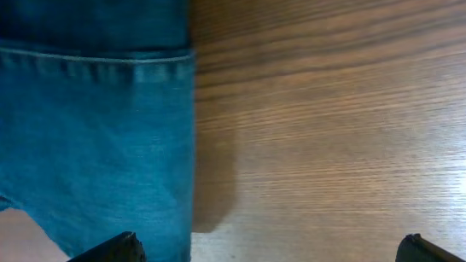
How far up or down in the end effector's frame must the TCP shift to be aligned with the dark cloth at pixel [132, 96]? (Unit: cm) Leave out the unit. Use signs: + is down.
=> -3.2
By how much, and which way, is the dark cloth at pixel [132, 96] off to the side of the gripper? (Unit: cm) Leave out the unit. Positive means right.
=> -7.9
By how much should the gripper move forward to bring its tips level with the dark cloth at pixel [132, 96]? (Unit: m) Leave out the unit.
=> 0.082
